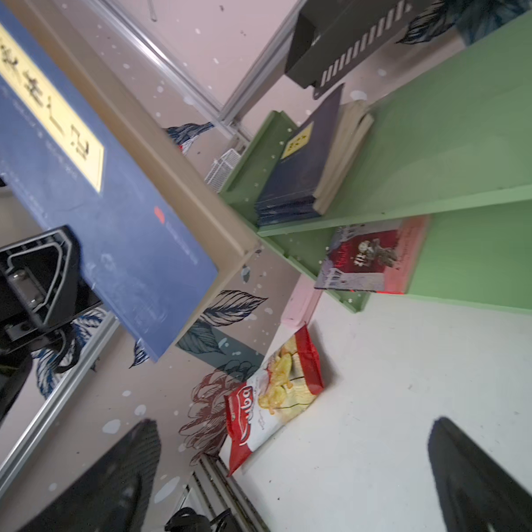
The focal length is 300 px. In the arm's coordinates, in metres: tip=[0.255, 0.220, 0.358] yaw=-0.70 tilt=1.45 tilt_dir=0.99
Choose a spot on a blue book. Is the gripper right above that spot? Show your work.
Blue book: pixel (79, 181)
Where the gripper would land: right of the picture
Gap right in the picture ≈ -0.063 m
Gap up in the picture ≈ 0.110 m
Picture right, in the arm's axes = (cos(yaw), sin(yaw)) = (cos(-0.70), sin(-0.70)) = (0.765, -0.644)
Picture up, in the arm's axes = (-sin(yaw), cos(yaw)) = (0.644, 0.765)
Move = gap right * picture right + gap up * picture up = -0.063 * (0.765, -0.644) + 0.110 * (0.644, 0.765) = (0.023, 0.125) m
Target = tip + move = (0.255, 0.220) + (0.023, 0.125) = (0.278, 0.345) m
Length of the move = sqrt(0.023^2 + 0.125^2) = 0.127 m
Lined up (within 0.02 m)? 0.127 >= 0.02, so no
